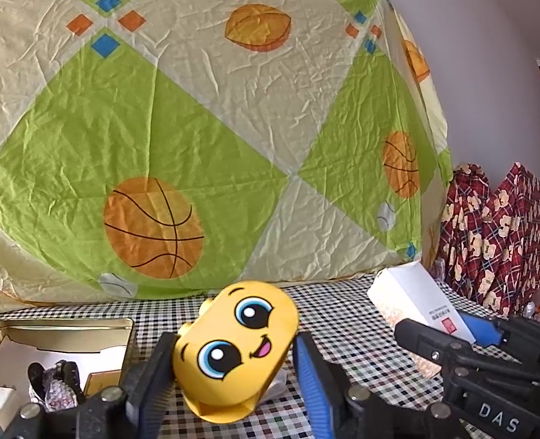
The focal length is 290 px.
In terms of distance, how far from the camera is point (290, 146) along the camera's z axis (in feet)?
1.63

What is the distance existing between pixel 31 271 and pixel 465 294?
0.99m

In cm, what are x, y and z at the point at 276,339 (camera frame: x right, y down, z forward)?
(0.3, 4.7, 10.6)

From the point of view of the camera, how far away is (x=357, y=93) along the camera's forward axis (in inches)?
21.99

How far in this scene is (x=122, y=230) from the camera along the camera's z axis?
383 millimetres

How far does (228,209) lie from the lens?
457mm

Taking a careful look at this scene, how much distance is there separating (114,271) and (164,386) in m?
0.37

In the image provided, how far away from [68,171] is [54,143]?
0.169ft

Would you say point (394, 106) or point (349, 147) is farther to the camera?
point (394, 106)

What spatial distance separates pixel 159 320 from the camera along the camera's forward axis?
37.2 centimetres

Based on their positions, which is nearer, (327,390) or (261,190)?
(327,390)

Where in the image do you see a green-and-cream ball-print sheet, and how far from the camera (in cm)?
(150, 133), 39.1 cm

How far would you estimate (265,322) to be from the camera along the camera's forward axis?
0.11 meters

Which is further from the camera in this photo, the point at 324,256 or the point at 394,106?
the point at 394,106

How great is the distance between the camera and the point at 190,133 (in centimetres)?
41.9

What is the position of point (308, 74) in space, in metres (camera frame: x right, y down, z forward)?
(0.081, -0.286, 0.506)

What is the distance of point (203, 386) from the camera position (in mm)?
87

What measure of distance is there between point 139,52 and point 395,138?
557 mm
